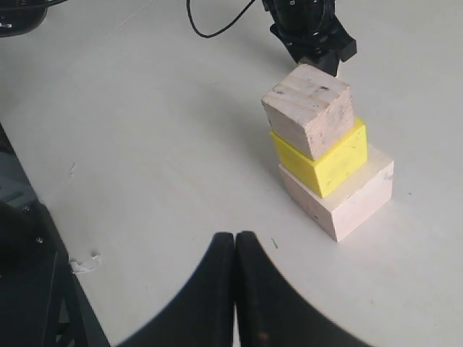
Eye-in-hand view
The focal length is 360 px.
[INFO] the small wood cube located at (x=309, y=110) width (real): 0.070 meters
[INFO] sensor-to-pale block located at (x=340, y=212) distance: 0.348 meters
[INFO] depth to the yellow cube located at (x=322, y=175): 0.316 meters
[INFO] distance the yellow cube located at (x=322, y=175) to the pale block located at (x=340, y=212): 0.056 meters
